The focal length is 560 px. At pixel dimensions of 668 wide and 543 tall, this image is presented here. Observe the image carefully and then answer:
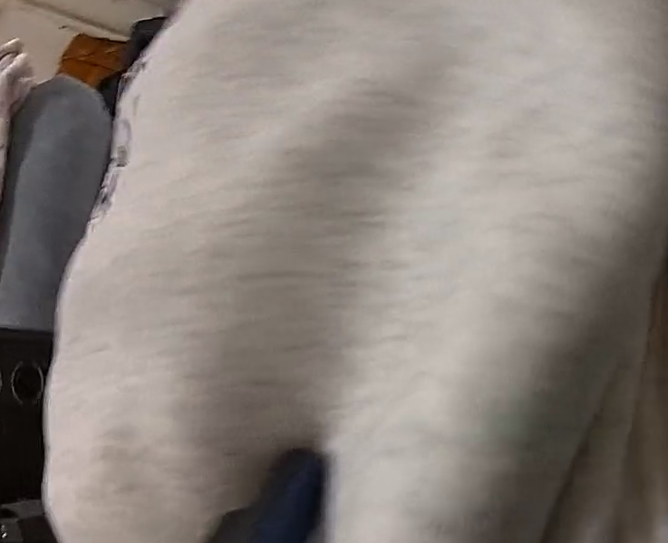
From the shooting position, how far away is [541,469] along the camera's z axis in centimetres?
7.3

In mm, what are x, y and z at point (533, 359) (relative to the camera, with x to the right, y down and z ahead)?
(28, 12, 73)

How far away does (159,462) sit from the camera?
108 mm

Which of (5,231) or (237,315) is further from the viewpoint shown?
(5,231)

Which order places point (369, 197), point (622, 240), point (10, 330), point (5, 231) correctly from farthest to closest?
point (5, 231), point (10, 330), point (369, 197), point (622, 240)

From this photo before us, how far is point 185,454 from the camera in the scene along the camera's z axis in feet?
0.346

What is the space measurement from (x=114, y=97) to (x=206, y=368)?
159.3 cm

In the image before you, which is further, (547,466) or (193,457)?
(193,457)

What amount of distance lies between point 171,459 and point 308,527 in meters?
0.033

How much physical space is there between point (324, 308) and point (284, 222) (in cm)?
1.8

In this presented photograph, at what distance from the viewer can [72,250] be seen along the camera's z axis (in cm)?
108.3

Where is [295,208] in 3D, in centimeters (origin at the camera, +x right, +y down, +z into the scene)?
(-0.7, -1.2, 10.3)

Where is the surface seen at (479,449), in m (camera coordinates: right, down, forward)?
(0.020, 0.025, 0.074)

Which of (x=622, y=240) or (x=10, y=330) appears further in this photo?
(x=10, y=330)

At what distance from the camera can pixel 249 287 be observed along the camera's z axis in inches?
4.08

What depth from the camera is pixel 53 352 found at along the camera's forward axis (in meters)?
0.280

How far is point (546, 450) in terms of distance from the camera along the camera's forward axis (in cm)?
7.3

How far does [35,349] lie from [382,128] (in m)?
0.251

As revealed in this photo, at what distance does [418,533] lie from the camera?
75mm

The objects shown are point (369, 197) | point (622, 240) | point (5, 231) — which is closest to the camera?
point (622, 240)

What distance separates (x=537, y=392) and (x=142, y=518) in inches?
3.49

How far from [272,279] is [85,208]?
45.46 inches

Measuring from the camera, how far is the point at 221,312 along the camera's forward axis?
0.104m
